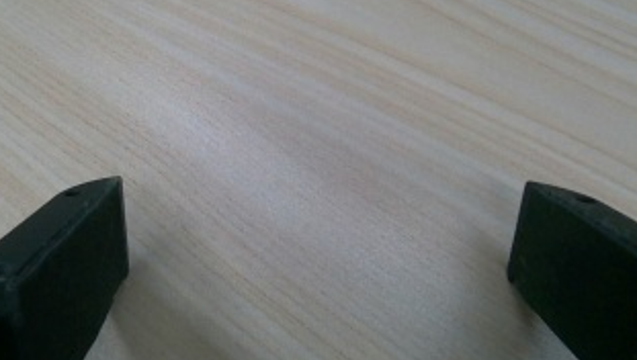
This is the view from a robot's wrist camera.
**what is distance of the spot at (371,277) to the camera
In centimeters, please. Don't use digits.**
Ten centimetres

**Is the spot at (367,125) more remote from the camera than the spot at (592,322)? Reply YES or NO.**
YES

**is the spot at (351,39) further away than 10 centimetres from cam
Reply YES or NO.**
YES

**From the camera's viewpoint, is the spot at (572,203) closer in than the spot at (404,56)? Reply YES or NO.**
YES

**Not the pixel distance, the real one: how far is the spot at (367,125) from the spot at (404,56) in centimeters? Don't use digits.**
Three centimetres

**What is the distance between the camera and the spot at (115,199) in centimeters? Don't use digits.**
Eight centimetres

